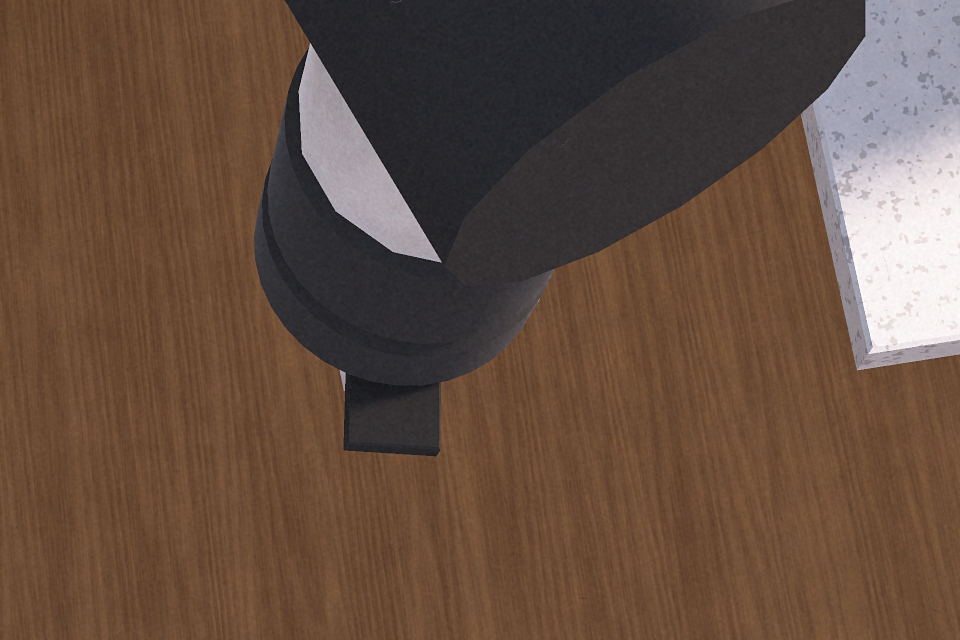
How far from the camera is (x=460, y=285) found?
0.39 meters

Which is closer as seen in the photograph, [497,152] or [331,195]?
[497,152]

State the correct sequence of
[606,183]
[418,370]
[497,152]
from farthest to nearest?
[418,370], [606,183], [497,152]

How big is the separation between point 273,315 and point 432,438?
1207mm

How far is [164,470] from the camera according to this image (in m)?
1.60

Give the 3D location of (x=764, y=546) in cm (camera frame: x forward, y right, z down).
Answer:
(157.8, 23.6, 18.8)

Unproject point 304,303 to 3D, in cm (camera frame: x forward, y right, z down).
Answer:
(42.6, -3.9, -0.4)

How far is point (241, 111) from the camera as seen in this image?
5.558 feet

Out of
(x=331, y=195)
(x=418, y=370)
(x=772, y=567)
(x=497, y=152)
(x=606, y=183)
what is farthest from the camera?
(x=772, y=567)

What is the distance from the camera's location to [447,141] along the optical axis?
301 mm

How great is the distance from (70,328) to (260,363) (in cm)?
16.8

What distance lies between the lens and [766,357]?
1.62 m

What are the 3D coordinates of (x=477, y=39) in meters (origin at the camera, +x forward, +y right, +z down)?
(0.294, 0.000, -0.043)

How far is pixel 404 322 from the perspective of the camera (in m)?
0.41

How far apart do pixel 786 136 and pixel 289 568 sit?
57.5cm

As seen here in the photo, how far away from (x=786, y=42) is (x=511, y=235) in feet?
0.18

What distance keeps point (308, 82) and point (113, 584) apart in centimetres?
125.6

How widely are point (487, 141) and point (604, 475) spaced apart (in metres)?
1.31

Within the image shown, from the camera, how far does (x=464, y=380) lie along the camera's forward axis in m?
1.62

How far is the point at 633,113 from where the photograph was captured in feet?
0.99

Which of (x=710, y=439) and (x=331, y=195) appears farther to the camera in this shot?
(x=710, y=439)

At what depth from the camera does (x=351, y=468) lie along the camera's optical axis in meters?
1.60

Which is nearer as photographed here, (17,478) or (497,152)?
(497,152)
